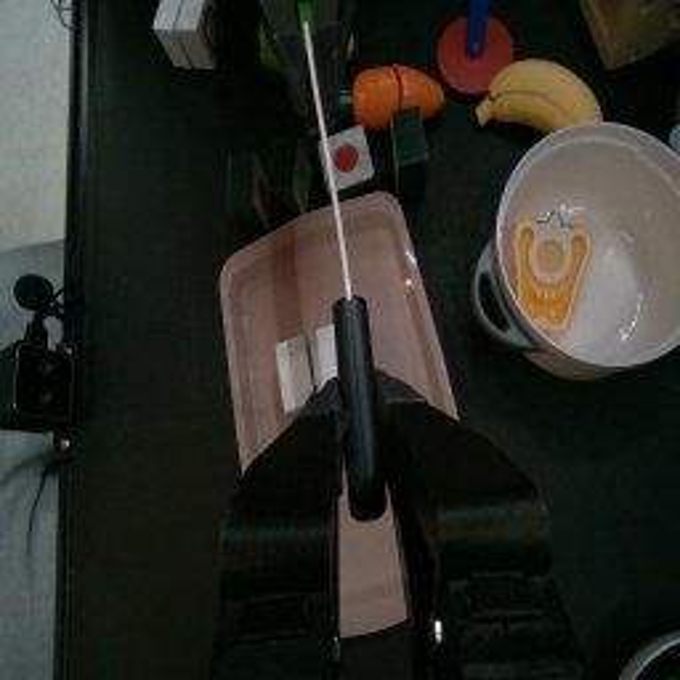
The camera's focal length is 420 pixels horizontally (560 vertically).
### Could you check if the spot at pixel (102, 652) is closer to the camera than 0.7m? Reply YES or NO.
YES.

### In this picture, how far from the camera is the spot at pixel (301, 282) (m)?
0.349m.

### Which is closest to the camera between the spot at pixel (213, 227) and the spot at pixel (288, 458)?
The spot at pixel (288, 458).

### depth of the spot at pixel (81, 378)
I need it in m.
0.374m.

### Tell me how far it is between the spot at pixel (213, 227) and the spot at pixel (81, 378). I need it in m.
0.158m.

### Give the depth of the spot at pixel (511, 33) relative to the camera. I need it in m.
0.374m.

